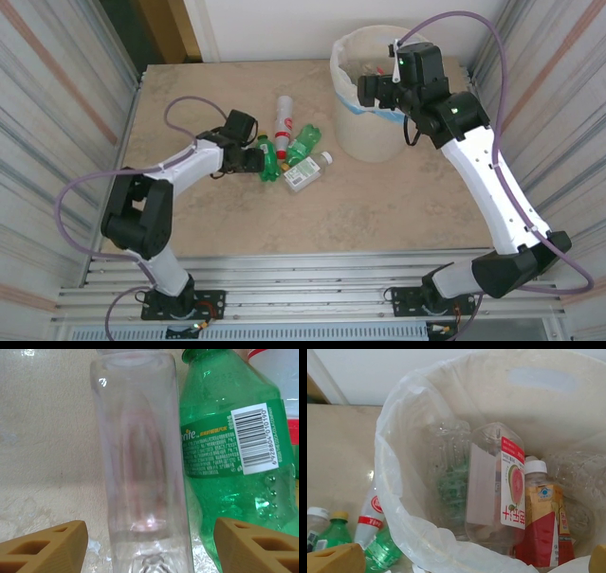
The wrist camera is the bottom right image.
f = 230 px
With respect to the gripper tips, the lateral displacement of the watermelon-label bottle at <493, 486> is 0.02 metres right.
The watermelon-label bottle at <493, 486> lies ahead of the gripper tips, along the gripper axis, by 0.14 metres.
